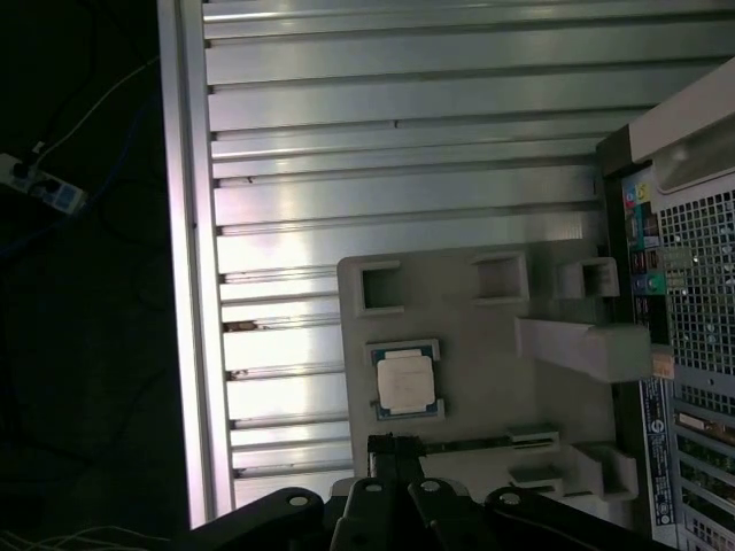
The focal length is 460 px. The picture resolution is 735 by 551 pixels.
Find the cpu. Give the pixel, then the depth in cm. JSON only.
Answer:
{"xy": [408, 382], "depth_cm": 35.1}

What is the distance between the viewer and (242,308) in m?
0.370

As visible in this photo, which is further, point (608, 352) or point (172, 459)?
point (172, 459)

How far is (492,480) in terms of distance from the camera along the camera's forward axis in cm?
36.5

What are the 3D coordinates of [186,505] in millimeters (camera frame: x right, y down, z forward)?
(-461, 572, 1147)

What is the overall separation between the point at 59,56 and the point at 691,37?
1.391 meters

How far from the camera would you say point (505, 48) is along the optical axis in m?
0.382

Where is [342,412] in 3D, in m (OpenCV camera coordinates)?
(-0.020, 0.107, 0.368)

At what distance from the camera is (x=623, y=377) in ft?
0.761

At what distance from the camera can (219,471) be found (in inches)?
14.29

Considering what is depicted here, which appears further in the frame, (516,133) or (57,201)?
(57,201)

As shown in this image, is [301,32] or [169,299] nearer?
[301,32]

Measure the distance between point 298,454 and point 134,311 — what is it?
3.123 ft

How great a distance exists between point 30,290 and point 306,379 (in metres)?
1.113

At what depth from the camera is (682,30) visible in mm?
386

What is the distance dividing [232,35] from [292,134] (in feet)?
0.322

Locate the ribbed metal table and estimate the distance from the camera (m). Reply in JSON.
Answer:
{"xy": [402, 115], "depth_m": 0.378}

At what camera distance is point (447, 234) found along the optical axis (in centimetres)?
37.5

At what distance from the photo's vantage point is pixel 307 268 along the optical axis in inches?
14.69
